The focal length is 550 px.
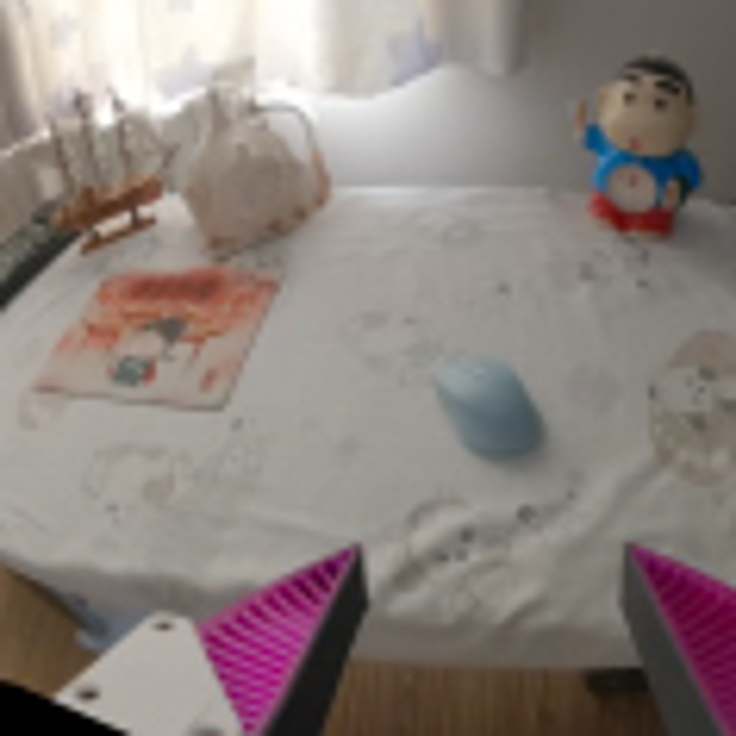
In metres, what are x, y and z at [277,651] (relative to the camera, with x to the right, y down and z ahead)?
(-0.022, 0.059, 0.104)

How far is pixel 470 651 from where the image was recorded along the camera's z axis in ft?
1.06

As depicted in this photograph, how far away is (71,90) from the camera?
892 millimetres

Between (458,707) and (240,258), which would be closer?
(240,258)

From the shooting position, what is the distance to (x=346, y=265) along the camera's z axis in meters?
0.61

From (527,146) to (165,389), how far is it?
0.73m

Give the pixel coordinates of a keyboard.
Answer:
(9,283)

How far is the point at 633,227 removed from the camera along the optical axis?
591 mm

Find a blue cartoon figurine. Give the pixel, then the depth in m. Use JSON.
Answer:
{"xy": [639, 146], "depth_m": 0.506}

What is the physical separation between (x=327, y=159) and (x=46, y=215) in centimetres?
54.1

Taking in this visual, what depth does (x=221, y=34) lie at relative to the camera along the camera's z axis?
823 millimetres

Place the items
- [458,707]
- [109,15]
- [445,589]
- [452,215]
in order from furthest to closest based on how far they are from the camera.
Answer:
[458,707]
[109,15]
[452,215]
[445,589]

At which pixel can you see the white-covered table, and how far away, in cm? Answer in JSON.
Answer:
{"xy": [364, 495], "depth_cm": 39.7}

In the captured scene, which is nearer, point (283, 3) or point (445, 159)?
point (283, 3)

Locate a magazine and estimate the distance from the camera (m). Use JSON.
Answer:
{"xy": [159, 339], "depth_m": 0.551}

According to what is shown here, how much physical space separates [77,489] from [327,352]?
10.67 inches

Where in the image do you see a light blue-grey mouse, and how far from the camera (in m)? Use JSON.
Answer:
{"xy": [483, 408], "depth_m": 0.399}

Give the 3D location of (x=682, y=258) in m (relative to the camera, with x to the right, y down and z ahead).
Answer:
(0.363, -0.129, 0.554)

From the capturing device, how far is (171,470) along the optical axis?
0.43 meters

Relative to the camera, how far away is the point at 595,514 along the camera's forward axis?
1.164ft

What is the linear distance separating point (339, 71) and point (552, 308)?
50.6 centimetres

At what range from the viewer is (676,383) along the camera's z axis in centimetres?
42.8
